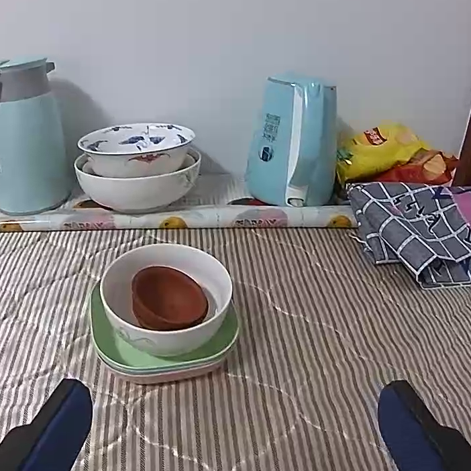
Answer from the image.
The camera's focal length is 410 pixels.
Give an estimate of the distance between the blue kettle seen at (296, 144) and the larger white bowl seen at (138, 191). 23 centimetres.
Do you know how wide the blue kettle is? 13 centimetres.
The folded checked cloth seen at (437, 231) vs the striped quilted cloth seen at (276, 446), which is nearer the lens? The striped quilted cloth.
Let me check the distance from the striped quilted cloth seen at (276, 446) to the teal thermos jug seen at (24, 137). 53 centimetres.
